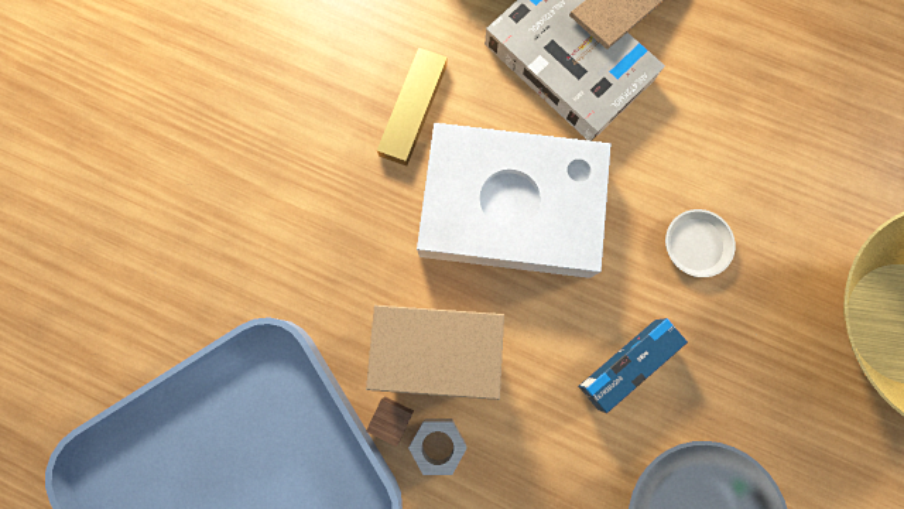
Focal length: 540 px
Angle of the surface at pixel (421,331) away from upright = 90 deg
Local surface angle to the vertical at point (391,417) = 90 deg
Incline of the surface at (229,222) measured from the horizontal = 0 deg
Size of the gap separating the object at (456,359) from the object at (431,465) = 28 millimeters
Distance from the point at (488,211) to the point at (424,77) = 135 millimeters
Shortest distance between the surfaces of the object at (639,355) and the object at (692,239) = 46 millimeters
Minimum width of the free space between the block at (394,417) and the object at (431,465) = 9 millimeters
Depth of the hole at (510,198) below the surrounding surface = 10 millimeters
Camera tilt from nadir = 10 deg
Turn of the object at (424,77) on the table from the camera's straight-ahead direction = 20 deg
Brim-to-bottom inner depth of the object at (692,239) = 7 millimeters
